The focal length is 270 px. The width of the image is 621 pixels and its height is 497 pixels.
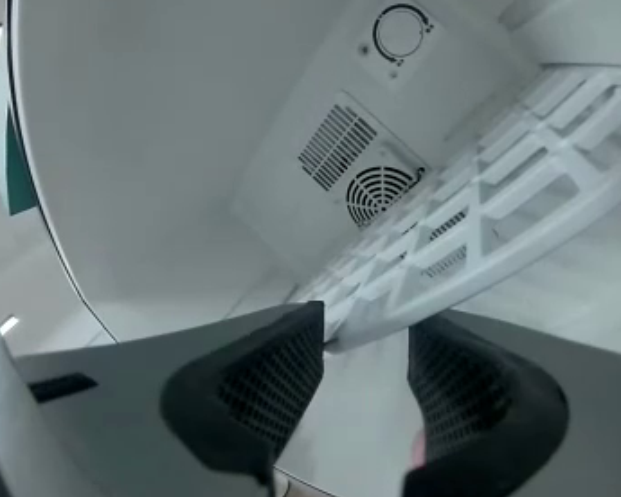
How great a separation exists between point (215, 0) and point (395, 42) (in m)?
0.136

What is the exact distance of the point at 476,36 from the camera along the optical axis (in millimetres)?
125

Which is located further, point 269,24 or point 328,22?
point 328,22

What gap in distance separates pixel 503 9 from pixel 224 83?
170mm

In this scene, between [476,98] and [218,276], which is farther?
[218,276]

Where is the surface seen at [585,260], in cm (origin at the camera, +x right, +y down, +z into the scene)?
(25.0, 3.0, 18.0)

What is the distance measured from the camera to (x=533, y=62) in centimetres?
11.2

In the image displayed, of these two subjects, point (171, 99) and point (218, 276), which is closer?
point (171, 99)

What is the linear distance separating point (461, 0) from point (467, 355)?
8.13 inches

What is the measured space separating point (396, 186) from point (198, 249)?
0.230m

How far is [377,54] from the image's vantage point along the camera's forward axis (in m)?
0.168

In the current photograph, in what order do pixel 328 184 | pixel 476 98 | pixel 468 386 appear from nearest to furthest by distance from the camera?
pixel 468 386 → pixel 476 98 → pixel 328 184

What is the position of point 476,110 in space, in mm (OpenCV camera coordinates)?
(123, -99, 159)

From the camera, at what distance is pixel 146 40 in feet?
0.280

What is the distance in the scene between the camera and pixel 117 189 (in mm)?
156

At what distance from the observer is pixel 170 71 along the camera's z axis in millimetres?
110

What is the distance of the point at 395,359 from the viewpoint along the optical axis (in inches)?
12.39

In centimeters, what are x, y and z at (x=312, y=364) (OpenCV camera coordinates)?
(0.0, 4.8, 11.6)

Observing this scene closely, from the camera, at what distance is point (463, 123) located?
170mm

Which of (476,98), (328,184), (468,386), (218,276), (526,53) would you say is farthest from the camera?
(218,276)

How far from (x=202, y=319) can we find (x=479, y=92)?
1.087 ft

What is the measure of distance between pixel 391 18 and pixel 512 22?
3.65 inches

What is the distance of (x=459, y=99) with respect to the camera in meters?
0.160
